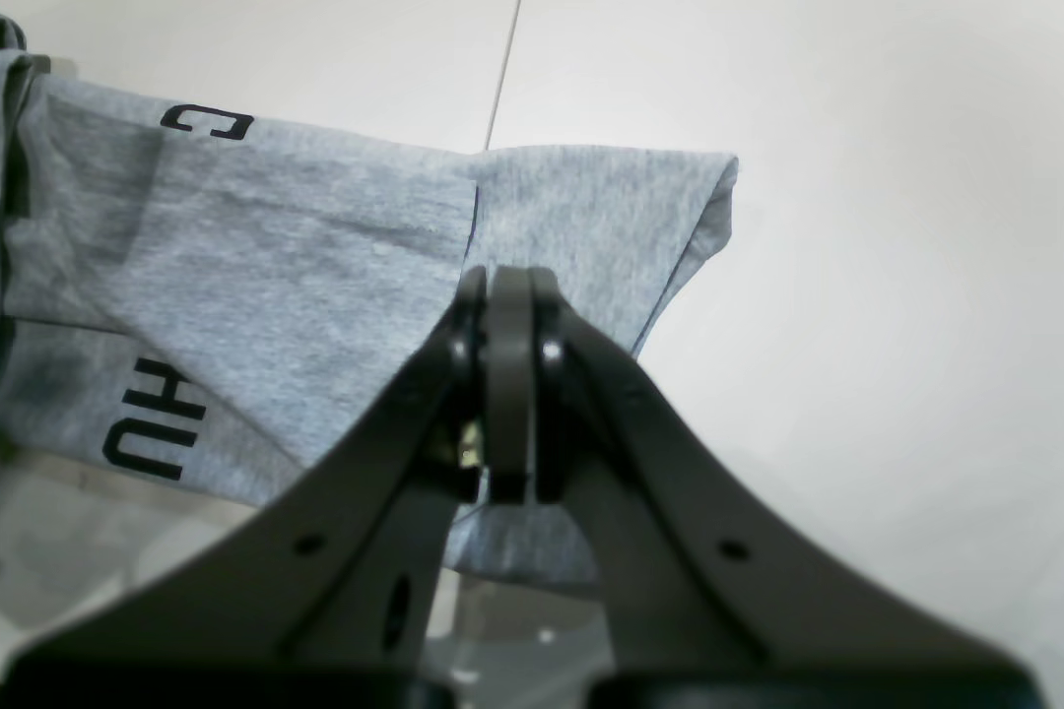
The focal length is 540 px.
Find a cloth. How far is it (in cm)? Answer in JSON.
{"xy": [234, 249], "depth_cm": 22.0}
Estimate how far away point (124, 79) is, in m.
0.24
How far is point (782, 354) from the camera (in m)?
0.21
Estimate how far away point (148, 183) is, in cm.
21.6
